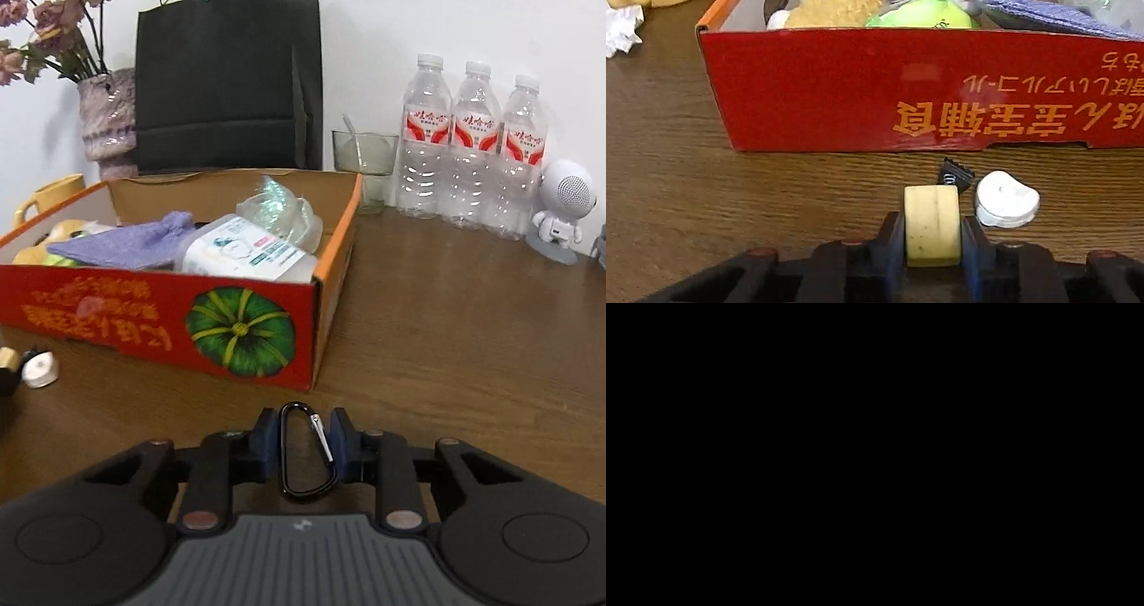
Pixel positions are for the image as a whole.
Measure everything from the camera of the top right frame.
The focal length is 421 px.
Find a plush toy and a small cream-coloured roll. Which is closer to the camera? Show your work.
Plush toy: at (833, 3), depth: about 22.6 cm
Small cream-coloured roll: at (931, 225), depth: about 13.9 cm
Comparison: 13.9 < 22.6
Closer: small cream-coloured roll
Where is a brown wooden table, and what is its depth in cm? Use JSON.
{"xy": [627, 195], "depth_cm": 17.4}
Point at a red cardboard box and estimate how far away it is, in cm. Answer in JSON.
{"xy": [993, 100], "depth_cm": 19.2}
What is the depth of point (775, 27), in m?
0.207
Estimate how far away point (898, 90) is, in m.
0.184
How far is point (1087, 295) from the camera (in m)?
0.090
